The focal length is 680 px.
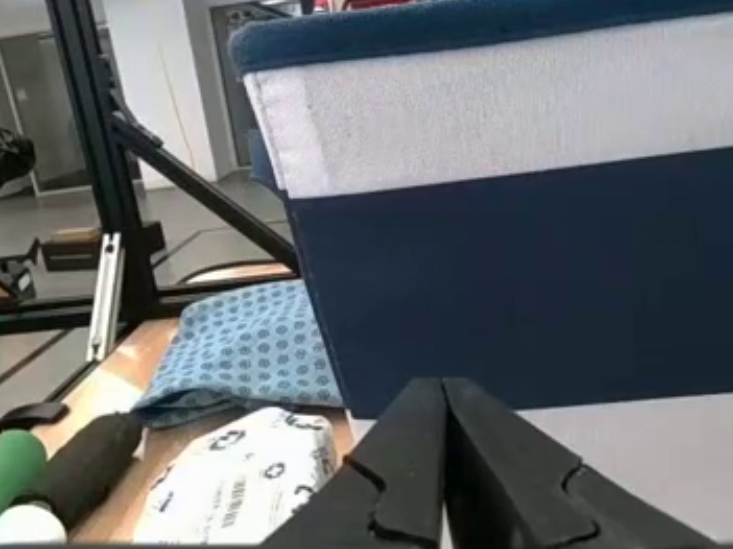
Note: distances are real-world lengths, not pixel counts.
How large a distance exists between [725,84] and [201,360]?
1.516 ft

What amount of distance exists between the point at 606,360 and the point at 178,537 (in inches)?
9.72

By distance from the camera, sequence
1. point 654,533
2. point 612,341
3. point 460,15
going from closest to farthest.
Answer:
1. point 654,533
2. point 460,15
3. point 612,341

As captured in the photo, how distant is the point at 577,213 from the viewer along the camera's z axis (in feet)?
0.497

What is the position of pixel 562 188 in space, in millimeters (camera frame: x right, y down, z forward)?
(43, -19, 149)

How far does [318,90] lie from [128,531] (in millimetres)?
349

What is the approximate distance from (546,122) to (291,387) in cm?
39.0

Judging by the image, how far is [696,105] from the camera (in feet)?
0.461

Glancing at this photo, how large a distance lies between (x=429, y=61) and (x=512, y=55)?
0.017 m

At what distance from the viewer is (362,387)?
0.565ft

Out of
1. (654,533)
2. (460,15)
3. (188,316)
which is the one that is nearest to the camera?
(654,533)

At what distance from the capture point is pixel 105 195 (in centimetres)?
74.3

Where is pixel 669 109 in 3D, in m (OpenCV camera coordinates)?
(0.063, -0.035, 0.141)

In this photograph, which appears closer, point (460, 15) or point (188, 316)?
point (460, 15)

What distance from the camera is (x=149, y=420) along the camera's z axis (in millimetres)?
513

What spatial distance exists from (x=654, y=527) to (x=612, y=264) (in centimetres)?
10.5

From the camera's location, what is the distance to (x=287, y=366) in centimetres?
51.4

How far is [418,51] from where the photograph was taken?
0.461 feet

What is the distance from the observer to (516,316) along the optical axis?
0.530 ft

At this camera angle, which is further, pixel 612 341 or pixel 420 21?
pixel 612 341

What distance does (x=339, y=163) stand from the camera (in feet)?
0.495

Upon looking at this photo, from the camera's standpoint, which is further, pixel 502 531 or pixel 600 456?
pixel 600 456

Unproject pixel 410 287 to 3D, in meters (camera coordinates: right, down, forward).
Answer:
(0.010, 0.003, 0.160)
